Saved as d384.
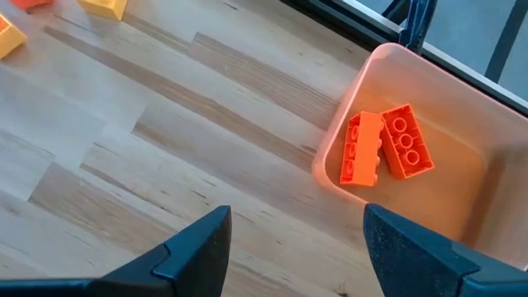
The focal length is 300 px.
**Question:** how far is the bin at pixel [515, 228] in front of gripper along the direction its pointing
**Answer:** Approx. 127 mm

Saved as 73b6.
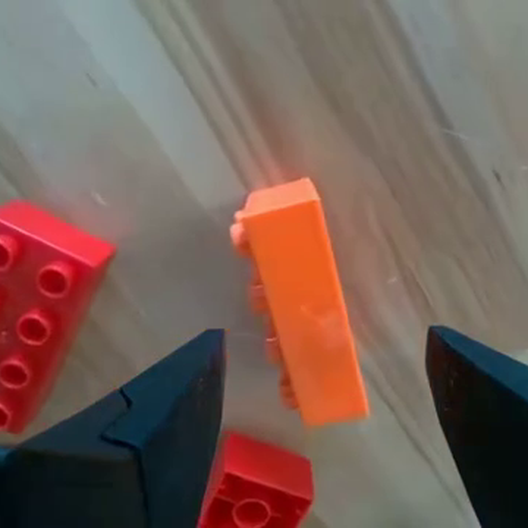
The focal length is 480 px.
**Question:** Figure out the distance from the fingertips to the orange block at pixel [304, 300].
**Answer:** Approx. 20 mm

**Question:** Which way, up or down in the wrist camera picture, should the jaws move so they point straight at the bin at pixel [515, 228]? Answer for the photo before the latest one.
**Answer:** Down

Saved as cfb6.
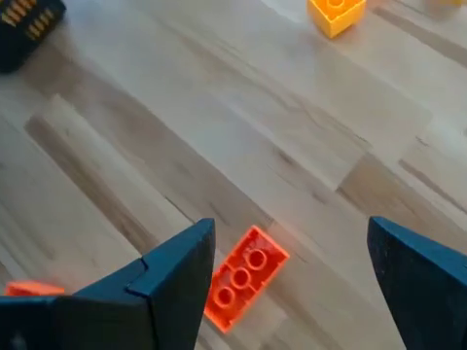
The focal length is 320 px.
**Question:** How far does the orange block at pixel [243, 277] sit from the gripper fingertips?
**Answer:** Approx. 113 mm

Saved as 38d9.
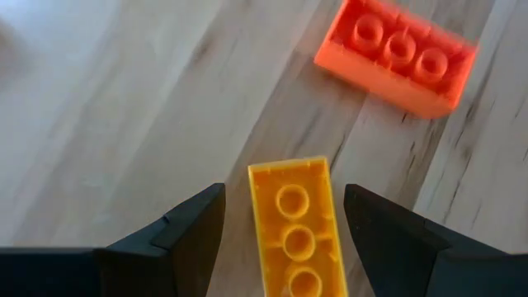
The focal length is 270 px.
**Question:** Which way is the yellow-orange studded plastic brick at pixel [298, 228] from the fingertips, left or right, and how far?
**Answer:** 2 mm to the right

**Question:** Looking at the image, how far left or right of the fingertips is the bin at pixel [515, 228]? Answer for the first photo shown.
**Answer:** 203 mm to the right

